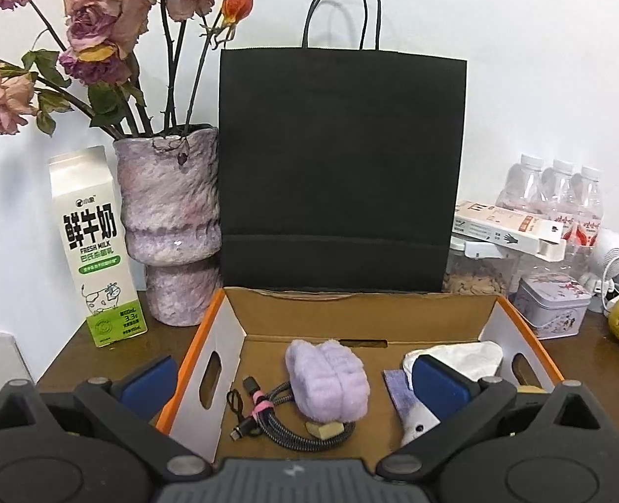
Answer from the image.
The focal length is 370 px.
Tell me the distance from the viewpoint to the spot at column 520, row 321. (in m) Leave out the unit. 0.343
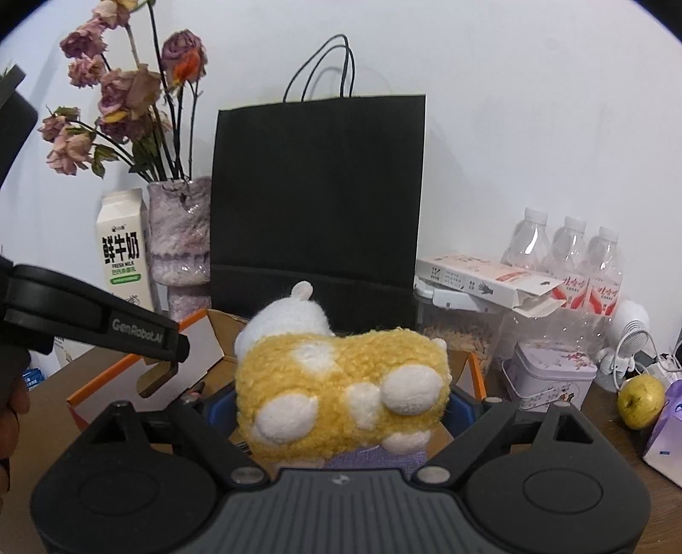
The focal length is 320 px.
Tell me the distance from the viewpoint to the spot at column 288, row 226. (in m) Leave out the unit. 0.342
